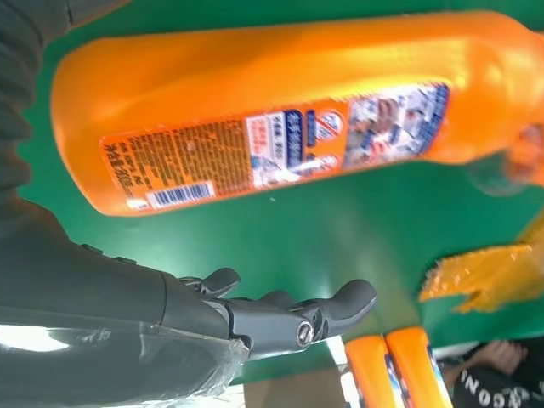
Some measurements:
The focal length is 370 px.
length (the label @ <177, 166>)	0.164 m.
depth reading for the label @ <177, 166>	0.170 m.
